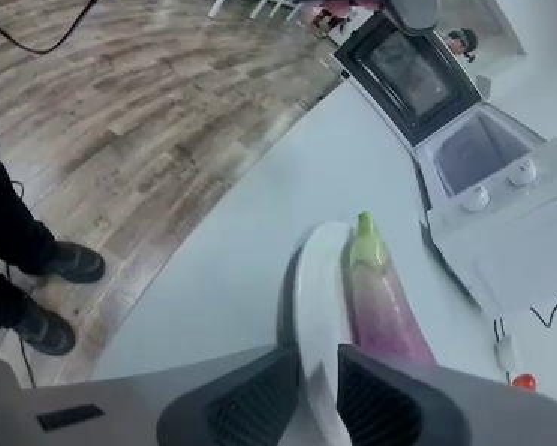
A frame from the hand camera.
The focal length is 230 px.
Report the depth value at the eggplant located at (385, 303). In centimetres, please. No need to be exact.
~12 centimetres.
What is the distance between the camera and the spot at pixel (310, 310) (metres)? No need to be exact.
~0.13 metres.
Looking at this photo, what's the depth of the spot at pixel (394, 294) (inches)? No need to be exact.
~5 inches.
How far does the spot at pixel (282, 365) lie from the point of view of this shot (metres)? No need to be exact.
~0.09 metres.
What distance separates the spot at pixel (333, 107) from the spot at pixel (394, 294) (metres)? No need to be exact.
~0.33 metres.
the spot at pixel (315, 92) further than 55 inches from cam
Yes.
